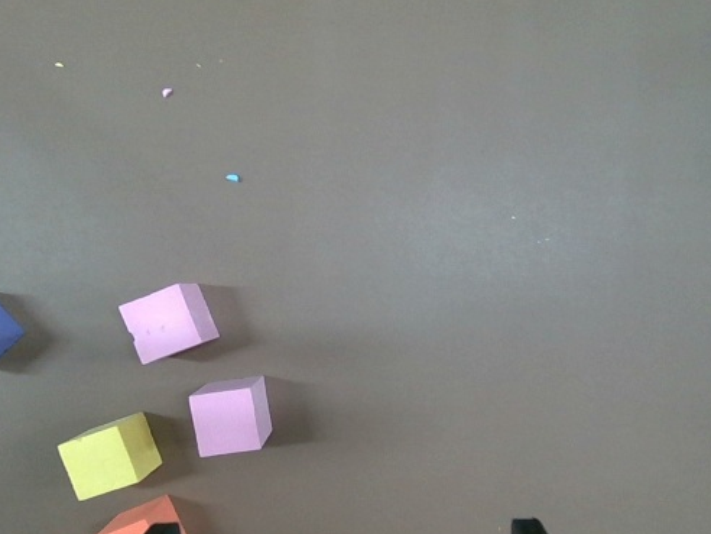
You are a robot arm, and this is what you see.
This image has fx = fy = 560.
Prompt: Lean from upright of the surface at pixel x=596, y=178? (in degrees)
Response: 90°.

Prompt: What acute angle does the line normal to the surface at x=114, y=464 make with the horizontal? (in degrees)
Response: 89°.

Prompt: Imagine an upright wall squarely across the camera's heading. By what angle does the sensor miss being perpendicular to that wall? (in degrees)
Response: 4°.

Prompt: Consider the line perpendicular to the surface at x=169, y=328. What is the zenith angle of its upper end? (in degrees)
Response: 1°.

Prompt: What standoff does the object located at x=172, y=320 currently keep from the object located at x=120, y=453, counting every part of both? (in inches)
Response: 2.5 inches.

